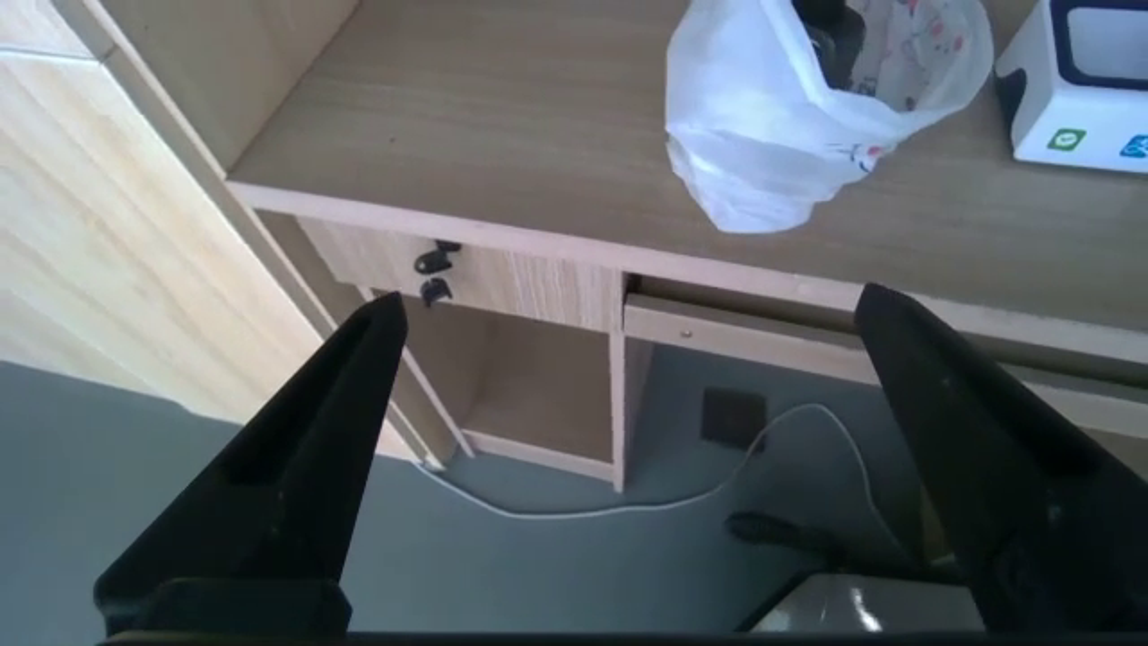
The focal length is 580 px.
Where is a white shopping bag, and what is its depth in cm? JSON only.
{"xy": [772, 124], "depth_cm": 33.2}
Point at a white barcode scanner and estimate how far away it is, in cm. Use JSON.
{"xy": [1086, 90], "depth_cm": 38.8}
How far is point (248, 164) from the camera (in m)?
0.47
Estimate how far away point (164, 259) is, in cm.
57.6
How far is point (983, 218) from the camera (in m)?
0.41
